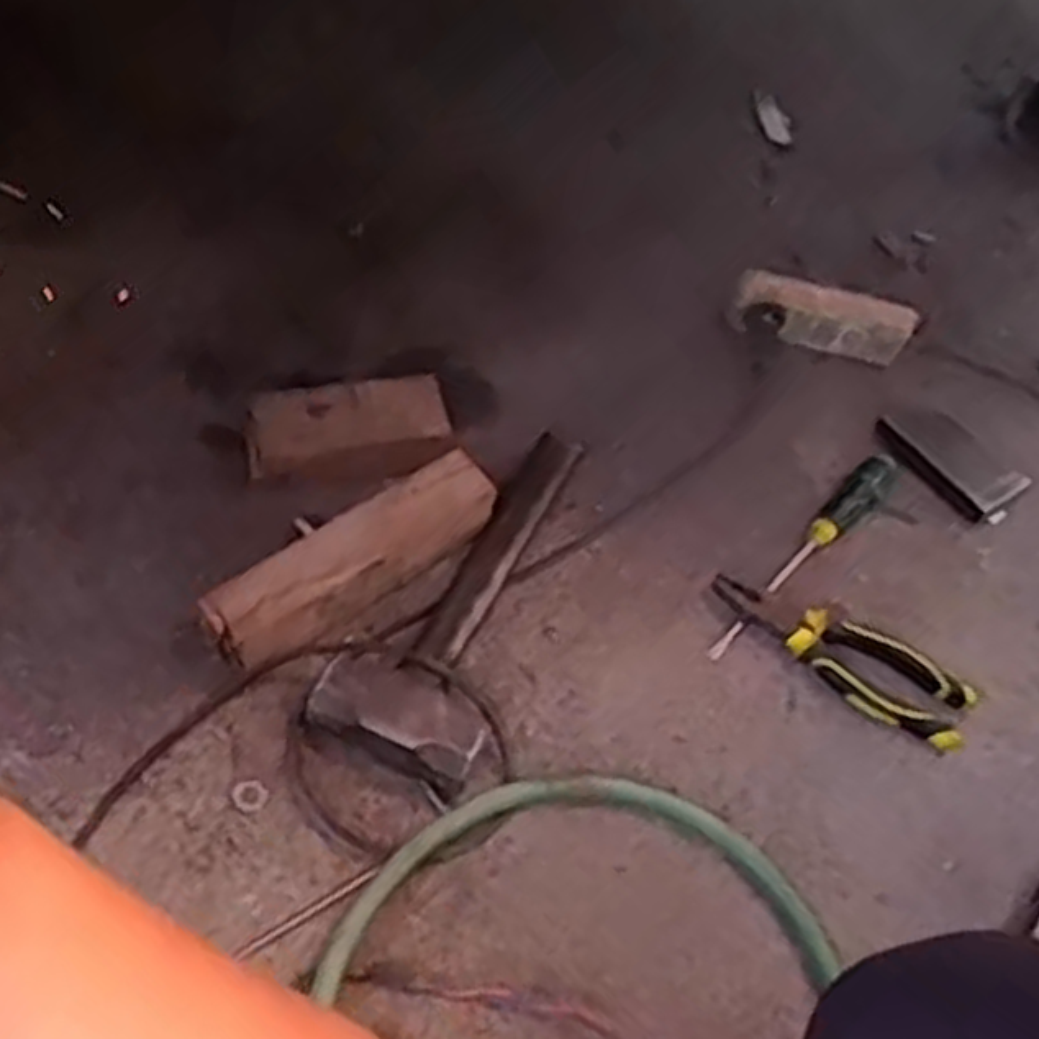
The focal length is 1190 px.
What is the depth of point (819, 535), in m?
0.92
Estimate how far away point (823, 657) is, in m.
0.87
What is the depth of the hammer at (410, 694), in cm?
88.3
